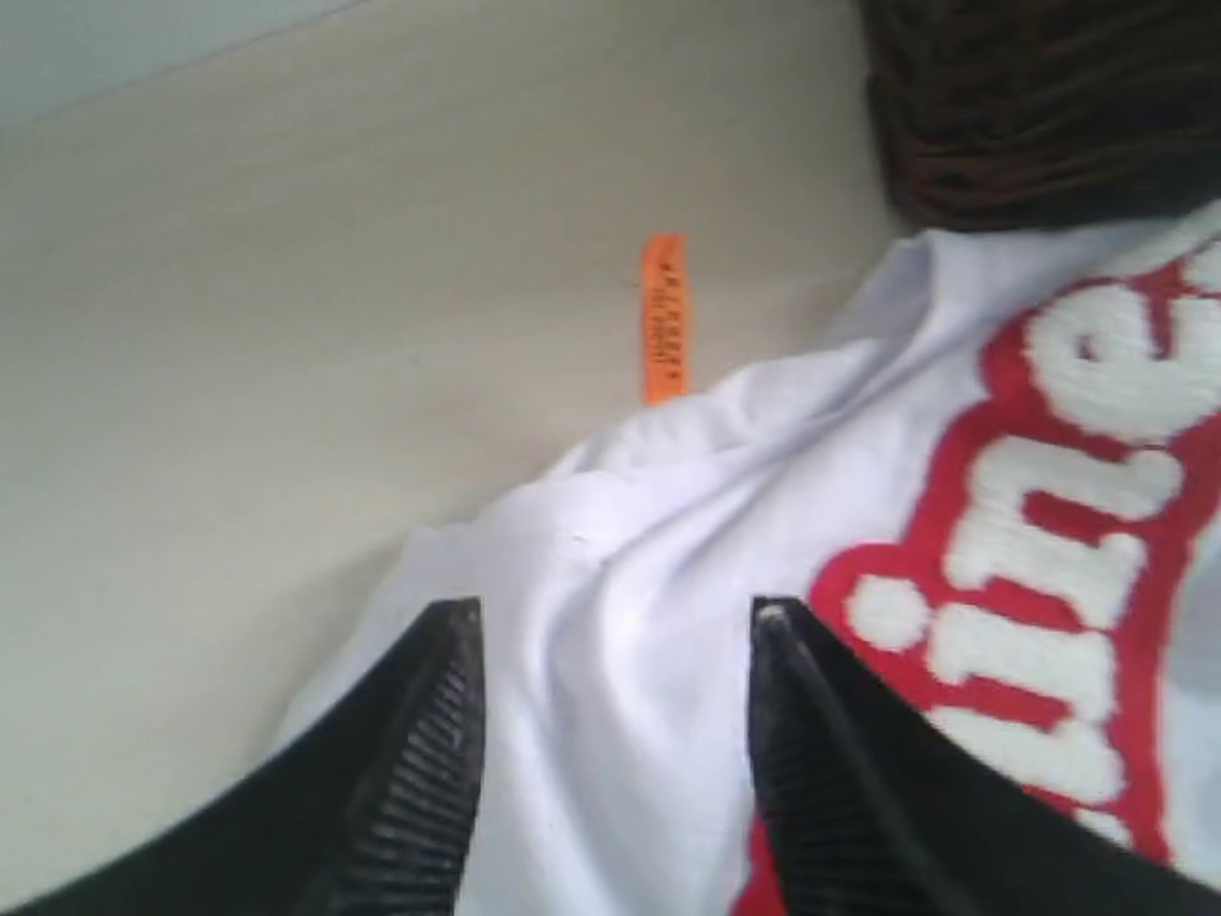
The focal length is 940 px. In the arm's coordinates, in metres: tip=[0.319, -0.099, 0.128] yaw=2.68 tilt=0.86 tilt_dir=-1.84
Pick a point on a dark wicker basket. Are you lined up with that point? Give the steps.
Dark wicker basket: pixel (1027, 113)
Going straight down, the gripper lands at: (735, 793)
Error right in the picture: about 0.096 m
Error up in the picture: about 0.168 m
Picture right, in the arm's axes = (cos(yaw), sin(yaw)) = (cos(2.68), sin(2.68)) = (-0.895, 0.445)
Picture up, in the arm's axes = (-sin(yaw), cos(yaw)) = (-0.445, -0.895)
Move = error right * picture right + error up * picture up = 0.096 * (-0.895, 0.445) + 0.168 * (-0.445, -0.895) = (-0.161, -0.108) m
Goal = tip + move = (0.319, -0.099) + (-0.161, -0.108) = (0.158, -0.207) m
Distance to move = sqrt((-0.161)^2 + (-0.108)^2) = 0.194 m
Lined up (within 0.02 m)? 0.194 >= 0.02, so no
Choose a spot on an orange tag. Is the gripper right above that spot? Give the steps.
Orange tag: pixel (668, 287)
Going straight down, the gripper lands at: (735, 793)
Error right in the picture: about -0.013 m
Error up in the picture: about 0.170 m
Picture right, in the arm's axes = (cos(yaw), sin(yaw)) = (cos(2.68), sin(2.68)) = (-0.895, 0.445)
Picture up, in the arm's axes = (-sin(yaw), cos(yaw)) = (-0.445, -0.895)
Move = error right * picture right + error up * picture up = -0.013 * (-0.895, 0.445) + 0.170 * (-0.445, -0.895) = (-0.064, -0.158) m
Goal = tip + move = (0.319, -0.099) + (-0.064, -0.158) = (0.255, -0.257) m
Distance to move = sqrt((-0.064)^2 + (-0.158)^2) = 0.170 m
Lined up (within 0.02 m)? 0.170 >= 0.02, so no
